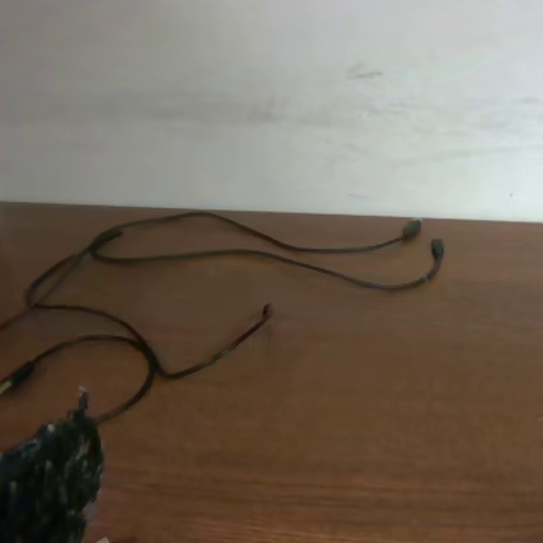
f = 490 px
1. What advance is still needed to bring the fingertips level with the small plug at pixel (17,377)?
8.6 inches
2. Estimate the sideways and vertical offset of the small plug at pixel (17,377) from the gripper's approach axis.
Left 9.6 inches, down 6.2 inches
